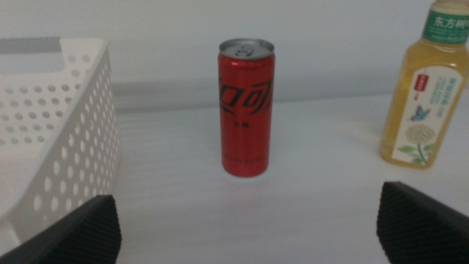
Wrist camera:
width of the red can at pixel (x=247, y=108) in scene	52mm
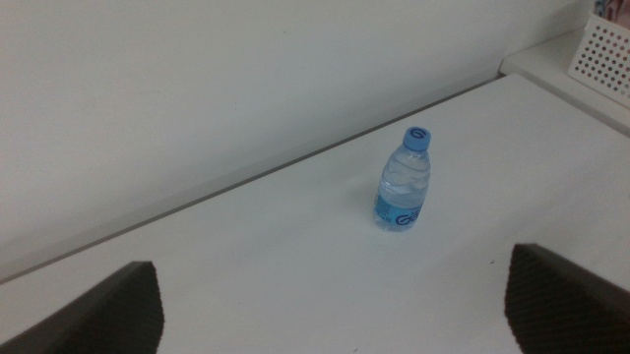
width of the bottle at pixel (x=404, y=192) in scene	62mm
